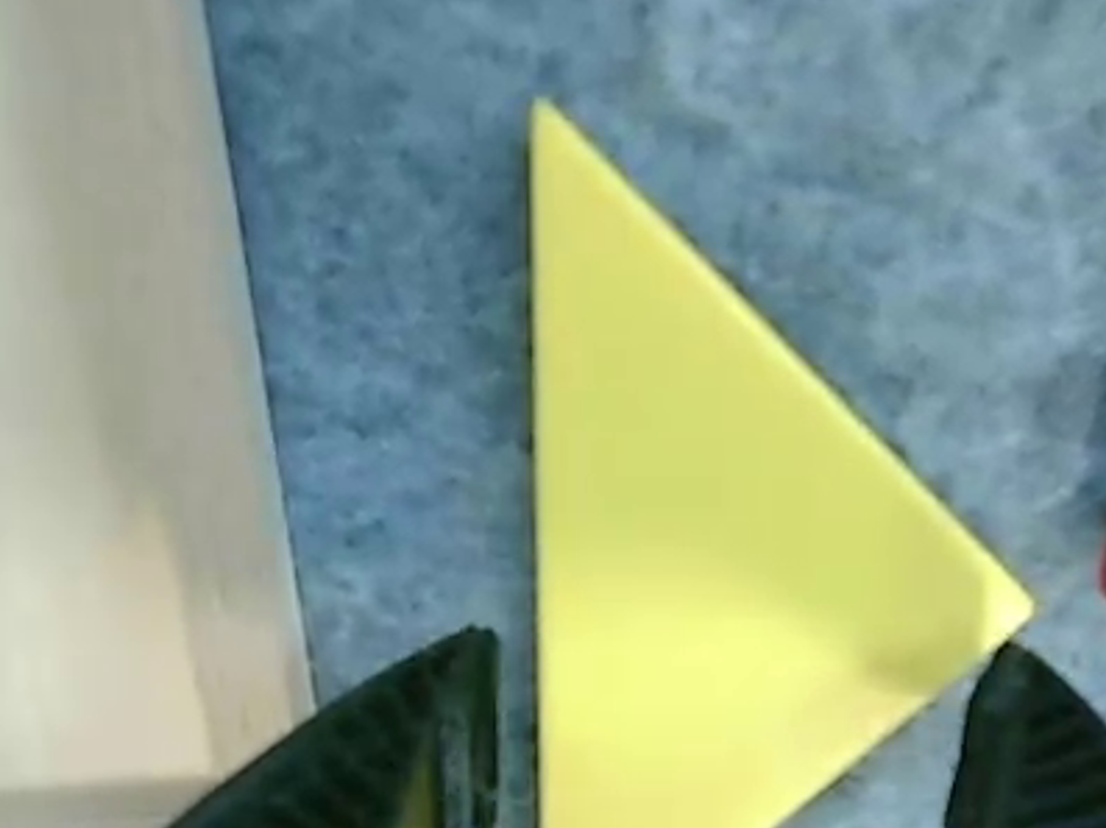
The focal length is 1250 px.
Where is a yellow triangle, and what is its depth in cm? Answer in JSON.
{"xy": [756, 592], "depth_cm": 12.6}
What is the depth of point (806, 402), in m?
0.12
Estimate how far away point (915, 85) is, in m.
0.12
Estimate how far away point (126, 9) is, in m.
0.11
